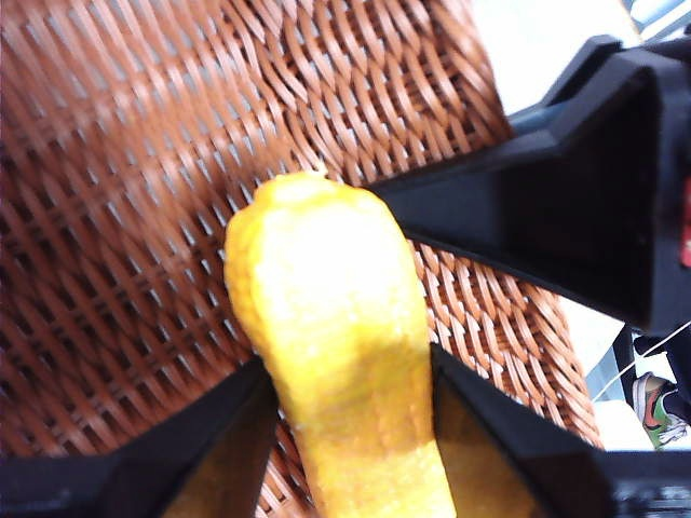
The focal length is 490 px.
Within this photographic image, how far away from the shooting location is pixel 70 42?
14.1 cm

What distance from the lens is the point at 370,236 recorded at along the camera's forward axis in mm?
133

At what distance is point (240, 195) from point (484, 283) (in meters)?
0.104

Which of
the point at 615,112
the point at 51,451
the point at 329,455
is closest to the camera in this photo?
the point at 51,451

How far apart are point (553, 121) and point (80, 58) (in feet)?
0.459

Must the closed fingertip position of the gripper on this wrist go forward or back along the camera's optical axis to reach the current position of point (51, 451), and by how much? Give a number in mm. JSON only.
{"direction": "back", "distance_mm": 53}

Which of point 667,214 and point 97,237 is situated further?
point 97,237

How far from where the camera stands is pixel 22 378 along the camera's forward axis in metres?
0.145

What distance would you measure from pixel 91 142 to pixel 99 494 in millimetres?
109

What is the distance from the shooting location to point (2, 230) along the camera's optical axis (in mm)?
140

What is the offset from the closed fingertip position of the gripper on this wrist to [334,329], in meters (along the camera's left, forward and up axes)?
(0.005, 0.000, 0.008)

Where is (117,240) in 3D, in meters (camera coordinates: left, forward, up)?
(0.073, 0.152, 0.006)

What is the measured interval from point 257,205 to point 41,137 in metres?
0.067

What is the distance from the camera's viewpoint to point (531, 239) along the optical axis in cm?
15.4

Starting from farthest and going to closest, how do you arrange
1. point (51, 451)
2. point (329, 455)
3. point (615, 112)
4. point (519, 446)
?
point (329, 455), point (615, 112), point (519, 446), point (51, 451)

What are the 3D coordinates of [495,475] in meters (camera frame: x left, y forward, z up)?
(-0.031, 0.108, -0.047)

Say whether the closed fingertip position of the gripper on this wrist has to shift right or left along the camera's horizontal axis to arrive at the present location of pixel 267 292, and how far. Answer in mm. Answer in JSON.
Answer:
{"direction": "left", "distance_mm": 22}

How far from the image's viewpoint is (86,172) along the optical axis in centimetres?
14.7

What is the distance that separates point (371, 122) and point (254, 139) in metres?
0.043

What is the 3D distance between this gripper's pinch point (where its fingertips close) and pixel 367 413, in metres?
0.021

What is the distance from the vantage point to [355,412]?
0.141m

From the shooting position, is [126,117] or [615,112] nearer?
[615,112]

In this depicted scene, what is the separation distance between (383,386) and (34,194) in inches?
4.55

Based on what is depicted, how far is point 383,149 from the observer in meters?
0.181

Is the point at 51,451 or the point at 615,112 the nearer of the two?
the point at 51,451

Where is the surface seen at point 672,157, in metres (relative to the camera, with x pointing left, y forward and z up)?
(-0.076, 0.118, 0.025)

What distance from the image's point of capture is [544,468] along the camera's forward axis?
0.297ft
